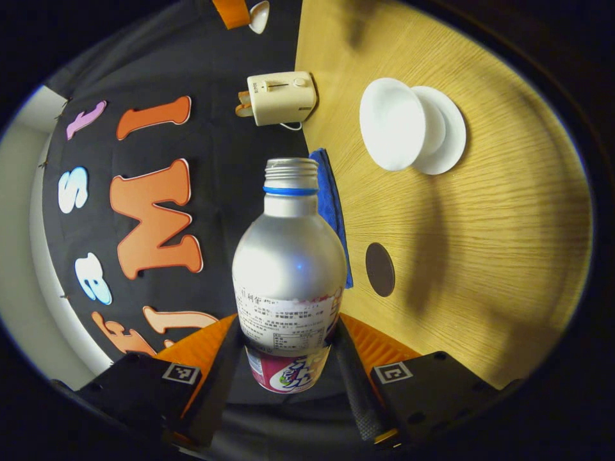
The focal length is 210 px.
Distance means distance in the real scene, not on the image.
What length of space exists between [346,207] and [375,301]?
0.216 meters

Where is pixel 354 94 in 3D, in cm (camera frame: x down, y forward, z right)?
(-23.2, 24.0, 7.9)

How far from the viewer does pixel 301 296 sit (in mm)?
86

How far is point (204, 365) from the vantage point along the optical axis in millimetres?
68

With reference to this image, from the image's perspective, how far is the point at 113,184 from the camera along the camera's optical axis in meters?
0.427

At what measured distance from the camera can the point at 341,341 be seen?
106 mm

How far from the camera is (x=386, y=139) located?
13.8 cm

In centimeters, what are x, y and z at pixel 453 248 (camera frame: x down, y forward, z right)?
(1.8, 15.1, 13.4)

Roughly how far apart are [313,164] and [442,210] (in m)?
0.139

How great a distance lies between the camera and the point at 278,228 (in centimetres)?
9.4

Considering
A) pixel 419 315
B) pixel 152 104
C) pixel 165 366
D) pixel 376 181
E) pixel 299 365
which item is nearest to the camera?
pixel 165 366

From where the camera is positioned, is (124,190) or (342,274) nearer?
(342,274)

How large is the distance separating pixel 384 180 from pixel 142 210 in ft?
2.016

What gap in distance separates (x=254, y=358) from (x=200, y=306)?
0.506m

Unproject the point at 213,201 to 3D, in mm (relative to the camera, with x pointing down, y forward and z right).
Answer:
(-92, 511, -253)

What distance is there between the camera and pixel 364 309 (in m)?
0.401

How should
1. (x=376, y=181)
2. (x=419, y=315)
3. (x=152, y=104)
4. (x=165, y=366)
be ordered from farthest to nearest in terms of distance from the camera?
(x=152, y=104), (x=376, y=181), (x=419, y=315), (x=165, y=366)

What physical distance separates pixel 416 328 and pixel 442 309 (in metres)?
0.070

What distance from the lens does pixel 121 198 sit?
437mm

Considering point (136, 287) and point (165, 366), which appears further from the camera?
point (136, 287)

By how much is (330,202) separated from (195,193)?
0.365 meters

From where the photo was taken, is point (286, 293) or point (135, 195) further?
point (135, 195)

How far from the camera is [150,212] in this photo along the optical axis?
1.511 feet
